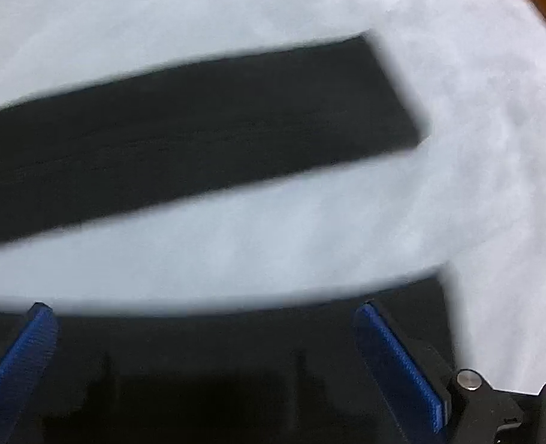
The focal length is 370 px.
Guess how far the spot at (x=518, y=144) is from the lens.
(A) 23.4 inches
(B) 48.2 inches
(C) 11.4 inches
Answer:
C
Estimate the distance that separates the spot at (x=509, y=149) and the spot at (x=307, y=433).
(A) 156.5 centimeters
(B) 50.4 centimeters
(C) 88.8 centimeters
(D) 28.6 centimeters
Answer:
D
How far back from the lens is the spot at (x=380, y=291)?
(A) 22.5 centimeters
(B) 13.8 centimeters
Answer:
A
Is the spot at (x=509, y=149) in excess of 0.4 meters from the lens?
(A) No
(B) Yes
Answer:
A
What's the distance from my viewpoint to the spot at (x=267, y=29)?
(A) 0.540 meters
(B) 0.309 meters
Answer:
B
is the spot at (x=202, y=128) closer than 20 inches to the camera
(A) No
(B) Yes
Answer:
B
